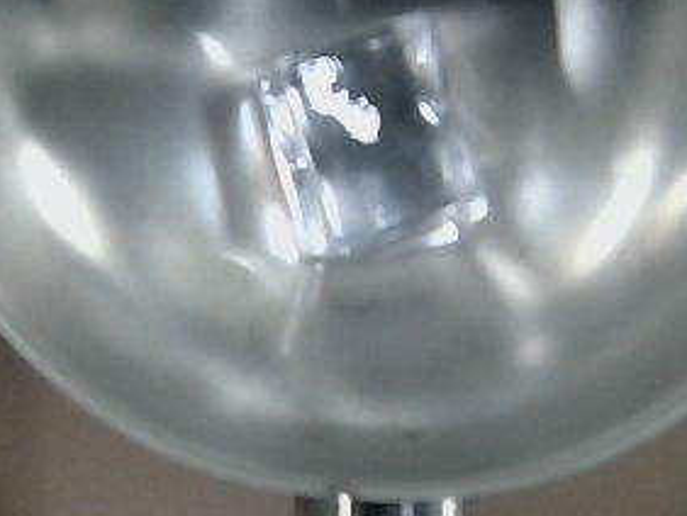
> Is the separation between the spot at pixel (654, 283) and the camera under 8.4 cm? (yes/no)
No
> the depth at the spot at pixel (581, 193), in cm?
14.9 cm
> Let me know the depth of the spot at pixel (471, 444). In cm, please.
12.6 cm
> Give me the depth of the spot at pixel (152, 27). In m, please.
0.146 m
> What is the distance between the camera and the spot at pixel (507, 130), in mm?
151 mm
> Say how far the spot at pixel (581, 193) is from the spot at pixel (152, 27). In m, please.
0.059 m
